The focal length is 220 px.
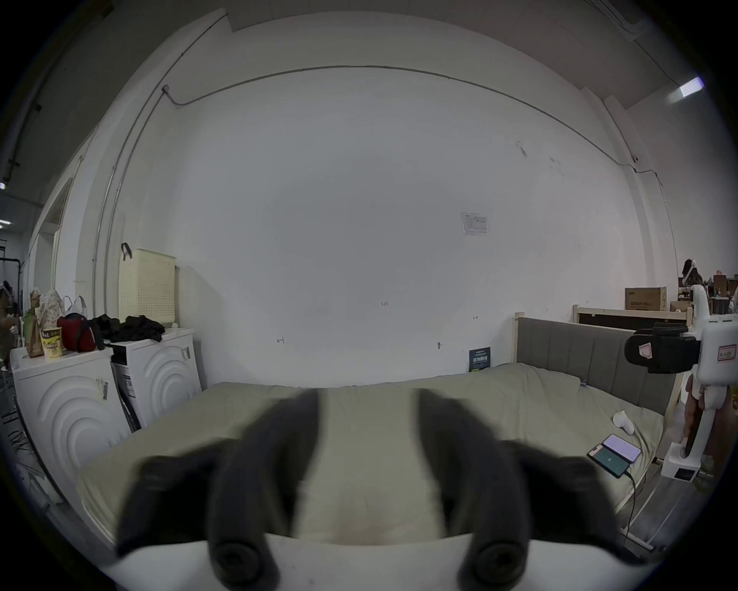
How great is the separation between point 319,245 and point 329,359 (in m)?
0.697

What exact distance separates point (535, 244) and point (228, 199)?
2328 millimetres

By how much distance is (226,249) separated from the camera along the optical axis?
1232mm

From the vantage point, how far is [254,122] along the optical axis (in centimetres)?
123.5

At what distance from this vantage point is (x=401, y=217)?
1.322 meters

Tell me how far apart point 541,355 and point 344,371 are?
4.000 ft

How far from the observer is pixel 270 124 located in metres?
1.250

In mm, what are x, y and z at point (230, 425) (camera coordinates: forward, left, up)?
(675, 568, -529)

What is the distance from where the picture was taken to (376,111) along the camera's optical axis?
131.8 cm

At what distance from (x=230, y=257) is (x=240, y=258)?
0.275 ft

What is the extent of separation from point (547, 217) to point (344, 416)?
82.59 inches

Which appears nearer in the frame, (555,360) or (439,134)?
(555,360)

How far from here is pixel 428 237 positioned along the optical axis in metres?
1.334

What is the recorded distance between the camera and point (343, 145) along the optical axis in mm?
1297

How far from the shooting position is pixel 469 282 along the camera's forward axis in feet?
4.430

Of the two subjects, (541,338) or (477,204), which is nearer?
(541,338)

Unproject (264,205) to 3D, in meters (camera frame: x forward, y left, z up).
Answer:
(1.255, 0.691, 0.598)

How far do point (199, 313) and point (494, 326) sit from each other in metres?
2.056

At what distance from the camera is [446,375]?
131.4 cm

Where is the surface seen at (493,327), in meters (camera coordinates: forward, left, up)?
(1.358, -0.863, -0.214)
